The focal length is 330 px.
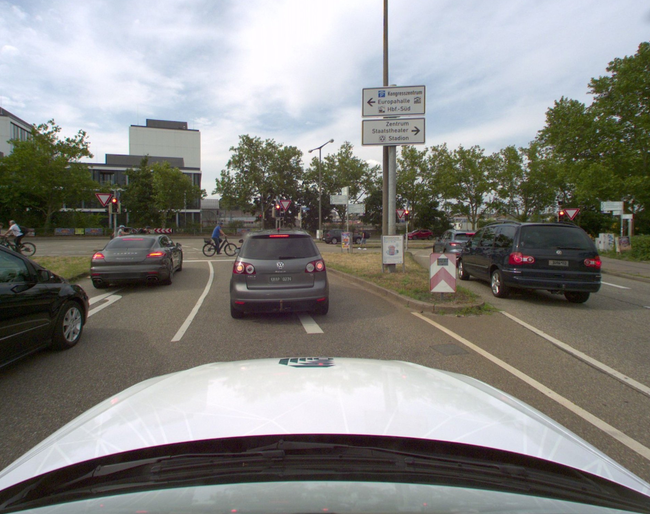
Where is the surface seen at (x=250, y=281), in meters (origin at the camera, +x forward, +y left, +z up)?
(5.44, 1.22, -0.39)

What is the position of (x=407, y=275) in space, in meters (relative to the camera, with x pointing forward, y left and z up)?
(9.13, -2.17, -0.47)

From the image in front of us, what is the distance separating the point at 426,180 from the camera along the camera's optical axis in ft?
168

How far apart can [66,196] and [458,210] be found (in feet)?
187

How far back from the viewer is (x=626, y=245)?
68.2ft

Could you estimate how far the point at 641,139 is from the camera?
36820 mm

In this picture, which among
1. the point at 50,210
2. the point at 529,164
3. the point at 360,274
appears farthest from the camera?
the point at 529,164

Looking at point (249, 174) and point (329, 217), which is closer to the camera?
point (249, 174)

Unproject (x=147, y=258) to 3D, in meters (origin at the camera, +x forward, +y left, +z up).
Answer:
(8.17, 4.50, -0.03)

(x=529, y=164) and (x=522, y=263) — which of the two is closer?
(x=522, y=263)

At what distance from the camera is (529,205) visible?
6134 centimetres

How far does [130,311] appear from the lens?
610cm

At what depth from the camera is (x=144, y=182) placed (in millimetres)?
38775

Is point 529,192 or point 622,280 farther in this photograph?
point 529,192

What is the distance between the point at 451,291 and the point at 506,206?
66.9m

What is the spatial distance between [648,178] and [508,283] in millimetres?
35929

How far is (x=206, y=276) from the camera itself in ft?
34.9

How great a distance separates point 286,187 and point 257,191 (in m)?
8.72

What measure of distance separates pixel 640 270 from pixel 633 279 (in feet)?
9.02

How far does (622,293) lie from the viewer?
918cm

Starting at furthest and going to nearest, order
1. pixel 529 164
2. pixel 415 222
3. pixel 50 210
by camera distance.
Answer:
1. pixel 529 164
2. pixel 415 222
3. pixel 50 210

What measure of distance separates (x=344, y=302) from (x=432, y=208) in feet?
171

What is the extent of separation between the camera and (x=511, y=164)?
59.1 meters
